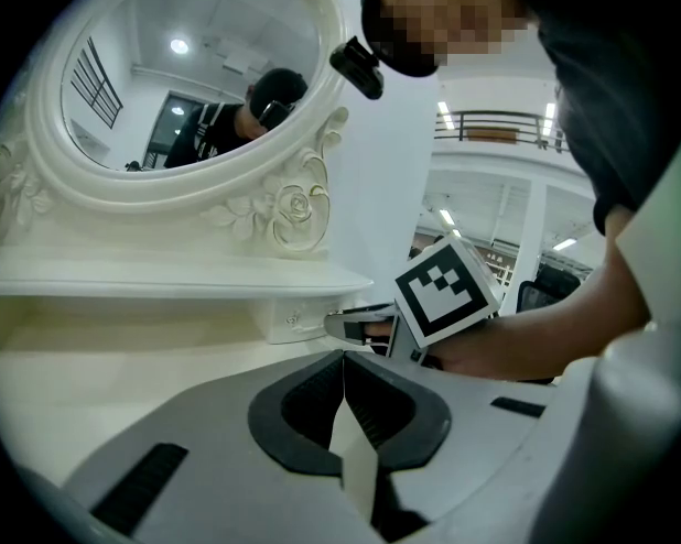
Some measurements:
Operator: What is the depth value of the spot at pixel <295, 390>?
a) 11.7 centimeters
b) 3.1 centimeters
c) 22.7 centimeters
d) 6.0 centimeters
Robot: d)
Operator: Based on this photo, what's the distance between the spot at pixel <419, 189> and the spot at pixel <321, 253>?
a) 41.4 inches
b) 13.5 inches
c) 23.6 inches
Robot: c)
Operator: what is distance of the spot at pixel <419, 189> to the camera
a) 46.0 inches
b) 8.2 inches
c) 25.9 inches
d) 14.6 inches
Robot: c)
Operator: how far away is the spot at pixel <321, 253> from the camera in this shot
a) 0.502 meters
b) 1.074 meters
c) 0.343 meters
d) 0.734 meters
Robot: c)
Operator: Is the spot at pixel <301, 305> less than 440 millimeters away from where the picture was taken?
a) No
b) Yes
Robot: b)
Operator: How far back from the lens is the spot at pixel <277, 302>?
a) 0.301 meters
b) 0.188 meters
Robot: b)
